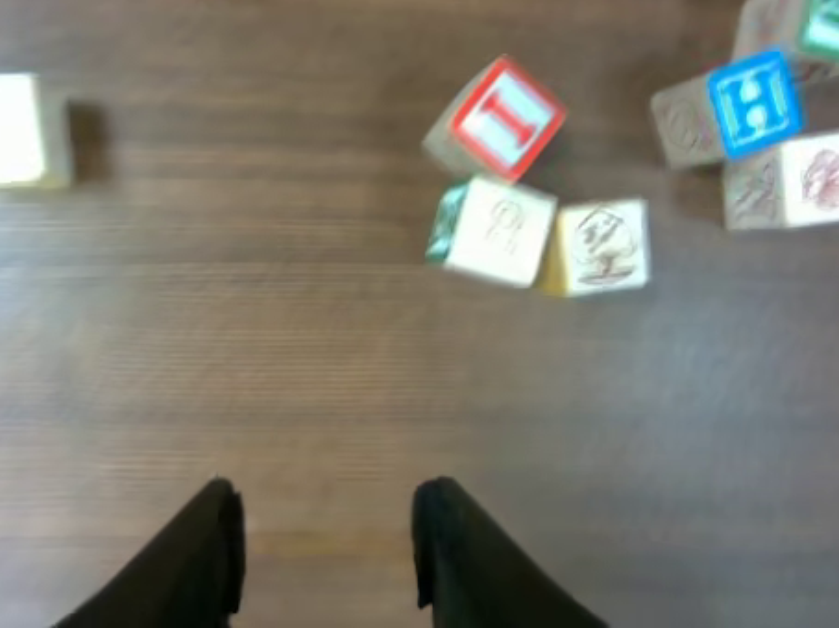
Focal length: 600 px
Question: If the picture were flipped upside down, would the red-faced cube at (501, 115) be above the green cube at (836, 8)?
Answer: yes

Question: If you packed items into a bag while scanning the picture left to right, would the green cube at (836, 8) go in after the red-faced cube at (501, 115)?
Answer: yes

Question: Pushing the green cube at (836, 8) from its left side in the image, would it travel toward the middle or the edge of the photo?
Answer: the edge

